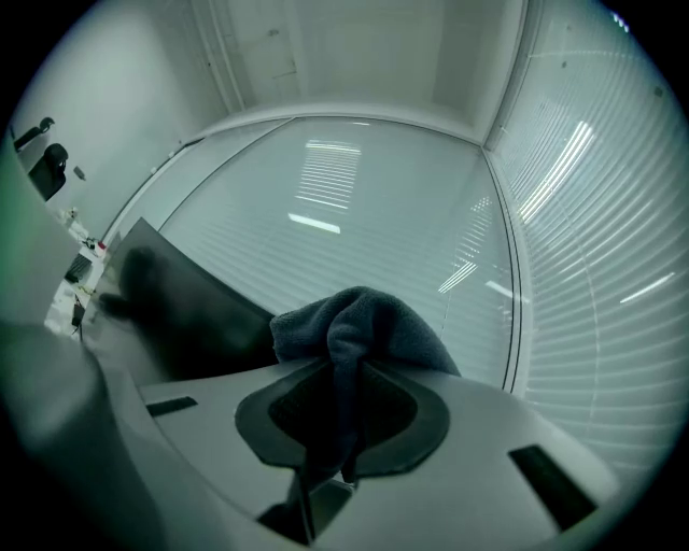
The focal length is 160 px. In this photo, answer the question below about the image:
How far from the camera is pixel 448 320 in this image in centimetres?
28.5

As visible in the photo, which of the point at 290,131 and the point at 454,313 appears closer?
the point at 454,313

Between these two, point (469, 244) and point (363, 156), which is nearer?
point (469, 244)

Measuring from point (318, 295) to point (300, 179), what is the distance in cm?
43.3

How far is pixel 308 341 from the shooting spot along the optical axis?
0.335 ft

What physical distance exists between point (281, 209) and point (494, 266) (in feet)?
1.989

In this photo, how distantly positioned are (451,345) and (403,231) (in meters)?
0.277

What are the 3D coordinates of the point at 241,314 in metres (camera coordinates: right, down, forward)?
(-0.093, 0.037, 0.128)

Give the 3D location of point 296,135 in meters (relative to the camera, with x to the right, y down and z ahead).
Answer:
(-0.284, -0.791, 0.738)

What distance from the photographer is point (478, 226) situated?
1.260 ft

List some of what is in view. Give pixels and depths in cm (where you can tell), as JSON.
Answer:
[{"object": "monitor", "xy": [183, 313]}, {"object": "cloth", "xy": [360, 322], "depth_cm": 9.3}]

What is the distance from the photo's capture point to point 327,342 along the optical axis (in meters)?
0.094

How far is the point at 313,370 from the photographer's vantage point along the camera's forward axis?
77mm

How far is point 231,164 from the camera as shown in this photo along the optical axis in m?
0.654

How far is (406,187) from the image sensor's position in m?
0.462

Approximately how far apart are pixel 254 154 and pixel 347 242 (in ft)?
2.593

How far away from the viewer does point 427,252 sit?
35.4cm

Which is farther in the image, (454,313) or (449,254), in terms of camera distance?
(449,254)
